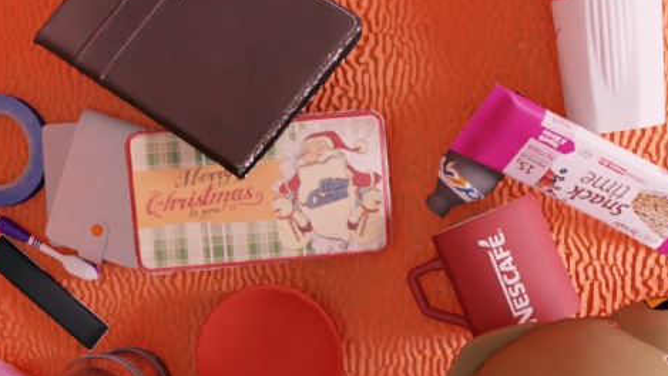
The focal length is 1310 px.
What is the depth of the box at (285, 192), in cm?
103.5
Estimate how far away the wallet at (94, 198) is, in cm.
108.2
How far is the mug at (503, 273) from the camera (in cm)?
101.3
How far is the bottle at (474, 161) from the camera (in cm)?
101.6
